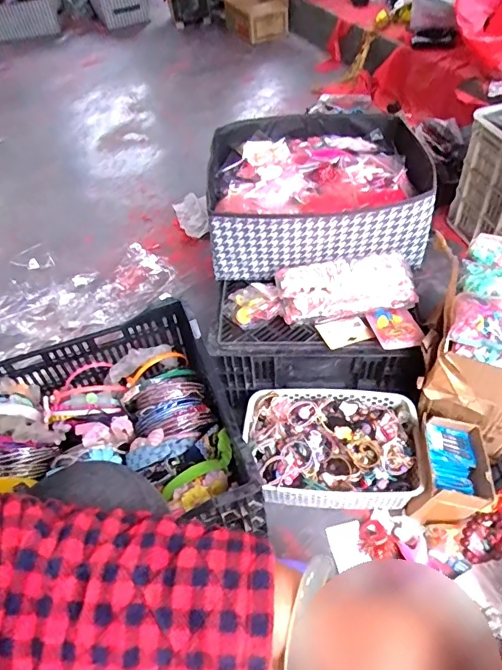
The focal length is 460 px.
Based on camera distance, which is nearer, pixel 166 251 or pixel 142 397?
pixel 142 397

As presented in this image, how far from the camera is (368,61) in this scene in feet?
6.154

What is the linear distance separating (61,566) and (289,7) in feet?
9.033

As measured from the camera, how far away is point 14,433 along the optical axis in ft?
2.592

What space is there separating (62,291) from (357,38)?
171.1 cm

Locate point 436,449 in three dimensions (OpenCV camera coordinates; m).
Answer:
(0.298, 0.184, 0.744)

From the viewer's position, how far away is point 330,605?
243 mm

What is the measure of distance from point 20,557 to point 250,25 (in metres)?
2.615

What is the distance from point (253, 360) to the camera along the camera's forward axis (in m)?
0.871

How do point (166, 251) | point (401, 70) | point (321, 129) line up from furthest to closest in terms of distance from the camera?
1. point (401, 70)
2. point (166, 251)
3. point (321, 129)

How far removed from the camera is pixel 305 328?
2.774ft

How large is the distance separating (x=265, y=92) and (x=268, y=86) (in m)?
0.079

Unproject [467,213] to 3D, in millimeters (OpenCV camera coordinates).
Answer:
(570, -319, 1222)

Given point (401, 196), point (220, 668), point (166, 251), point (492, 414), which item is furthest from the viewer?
point (166, 251)

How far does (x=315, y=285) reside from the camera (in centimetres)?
80.9

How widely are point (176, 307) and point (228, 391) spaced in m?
0.200

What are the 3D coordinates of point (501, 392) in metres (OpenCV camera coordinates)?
(0.375, 0.085, 0.694)

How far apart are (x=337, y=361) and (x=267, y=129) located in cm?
53.2

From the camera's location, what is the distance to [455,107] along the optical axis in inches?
58.21

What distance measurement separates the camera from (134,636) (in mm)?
250

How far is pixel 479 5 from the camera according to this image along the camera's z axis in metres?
1.427

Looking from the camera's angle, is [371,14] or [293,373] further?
[371,14]

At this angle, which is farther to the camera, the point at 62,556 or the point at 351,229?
the point at 351,229
